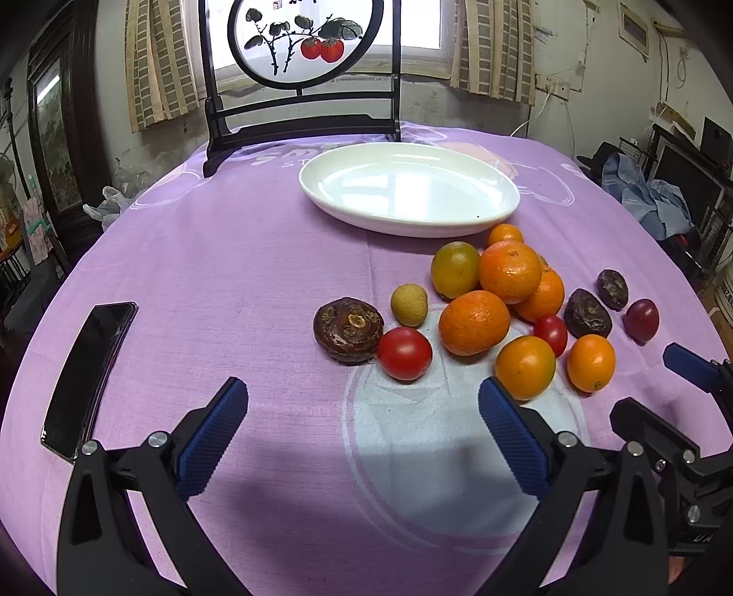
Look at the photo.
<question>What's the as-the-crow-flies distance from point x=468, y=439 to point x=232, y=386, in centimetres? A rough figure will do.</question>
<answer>12</answer>
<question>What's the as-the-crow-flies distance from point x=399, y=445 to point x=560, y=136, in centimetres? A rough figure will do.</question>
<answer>145</answer>
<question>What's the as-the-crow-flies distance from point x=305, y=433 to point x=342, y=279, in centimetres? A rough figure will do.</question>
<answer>12</answer>
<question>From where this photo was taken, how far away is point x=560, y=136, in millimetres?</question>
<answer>895</answer>
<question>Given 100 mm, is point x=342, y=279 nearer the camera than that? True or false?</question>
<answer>false</answer>
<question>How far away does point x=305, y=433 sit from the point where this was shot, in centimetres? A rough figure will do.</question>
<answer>14</answer>
